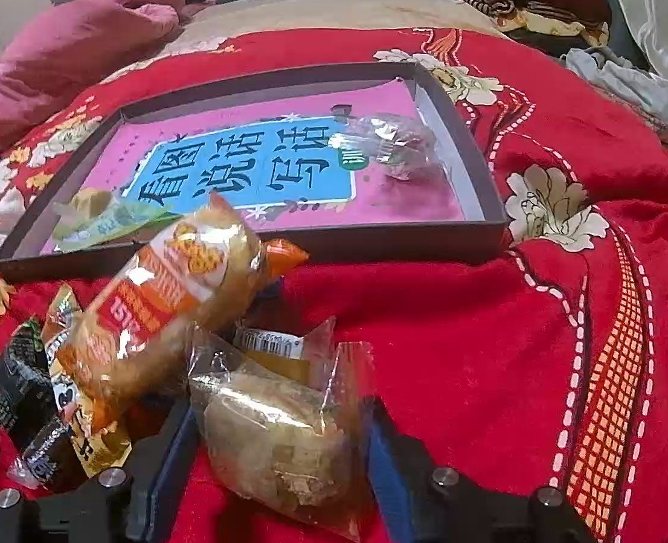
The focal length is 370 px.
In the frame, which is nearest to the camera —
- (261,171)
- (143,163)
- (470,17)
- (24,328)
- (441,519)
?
(441,519)

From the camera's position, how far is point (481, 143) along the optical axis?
8.65 inches

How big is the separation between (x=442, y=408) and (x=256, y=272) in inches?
3.21

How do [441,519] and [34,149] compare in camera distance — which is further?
[34,149]

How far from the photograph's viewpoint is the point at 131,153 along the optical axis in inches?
11.32

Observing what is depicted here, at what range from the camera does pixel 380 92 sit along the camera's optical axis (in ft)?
0.967

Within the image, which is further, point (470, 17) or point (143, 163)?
point (470, 17)

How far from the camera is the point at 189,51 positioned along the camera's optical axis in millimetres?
534

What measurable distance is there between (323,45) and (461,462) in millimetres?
525

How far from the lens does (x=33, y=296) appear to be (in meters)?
0.170

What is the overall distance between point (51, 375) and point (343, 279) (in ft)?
0.448

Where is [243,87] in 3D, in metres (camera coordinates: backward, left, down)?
(-0.313, 0.079, -0.176)

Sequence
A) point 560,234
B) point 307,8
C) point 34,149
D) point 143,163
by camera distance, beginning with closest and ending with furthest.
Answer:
1. point 560,234
2. point 143,163
3. point 34,149
4. point 307,8

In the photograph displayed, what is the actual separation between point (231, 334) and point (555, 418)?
125 millimetres

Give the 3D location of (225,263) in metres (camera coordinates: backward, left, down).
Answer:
(-0.115, 0.034, -0.003)

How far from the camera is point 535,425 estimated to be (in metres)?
0.114

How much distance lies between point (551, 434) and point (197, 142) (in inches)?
12.03

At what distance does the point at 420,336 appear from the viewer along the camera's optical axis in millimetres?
148

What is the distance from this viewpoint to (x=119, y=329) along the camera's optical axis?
0.362 ft

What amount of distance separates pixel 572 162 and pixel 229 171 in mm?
232

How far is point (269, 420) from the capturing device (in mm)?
87

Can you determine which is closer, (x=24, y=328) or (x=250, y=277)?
(x=250, y=277)

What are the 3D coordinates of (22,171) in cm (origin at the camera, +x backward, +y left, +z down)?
(-29.0, 33.3, -12.4)
